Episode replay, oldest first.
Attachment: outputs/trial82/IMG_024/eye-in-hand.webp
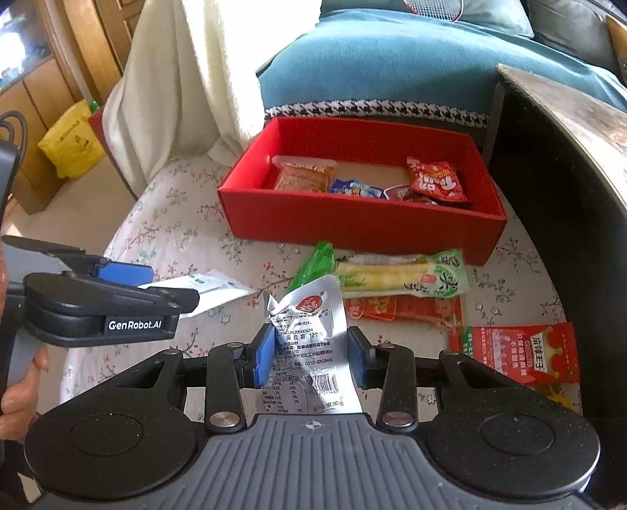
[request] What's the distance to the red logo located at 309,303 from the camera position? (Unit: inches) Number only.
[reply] 6
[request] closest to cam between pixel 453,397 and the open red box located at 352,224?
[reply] pixel 453,397
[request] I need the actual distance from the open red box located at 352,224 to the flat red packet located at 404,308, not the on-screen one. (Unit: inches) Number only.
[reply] 4
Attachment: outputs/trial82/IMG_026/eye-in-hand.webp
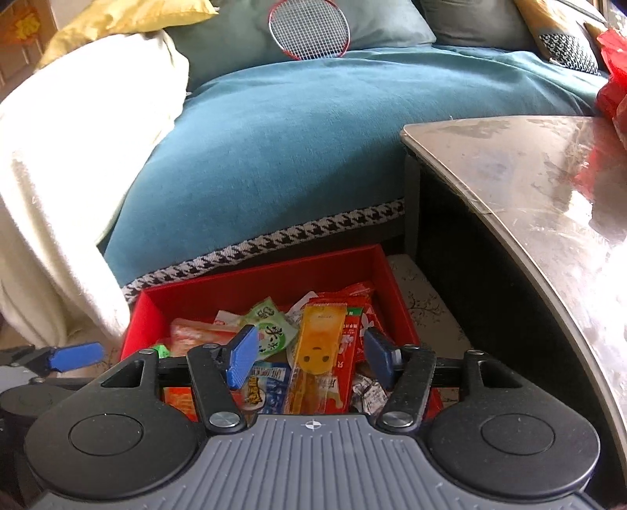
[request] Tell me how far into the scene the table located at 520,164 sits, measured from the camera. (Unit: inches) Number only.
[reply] 8
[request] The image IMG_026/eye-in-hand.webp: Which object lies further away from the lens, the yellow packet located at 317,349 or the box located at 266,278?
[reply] box
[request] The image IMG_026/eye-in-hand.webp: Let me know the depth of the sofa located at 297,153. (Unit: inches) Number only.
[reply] 11
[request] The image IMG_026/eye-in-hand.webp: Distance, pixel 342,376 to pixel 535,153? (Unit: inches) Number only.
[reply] 11
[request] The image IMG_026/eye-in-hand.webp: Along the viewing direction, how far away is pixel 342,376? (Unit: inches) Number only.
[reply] 9
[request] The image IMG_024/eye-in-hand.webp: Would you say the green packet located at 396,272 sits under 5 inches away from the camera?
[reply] no
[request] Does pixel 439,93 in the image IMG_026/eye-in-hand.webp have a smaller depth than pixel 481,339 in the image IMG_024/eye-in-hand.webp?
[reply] no
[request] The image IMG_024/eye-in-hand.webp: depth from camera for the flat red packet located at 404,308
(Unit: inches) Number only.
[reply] 10
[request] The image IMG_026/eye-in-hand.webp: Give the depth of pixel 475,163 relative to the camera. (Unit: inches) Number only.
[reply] 8
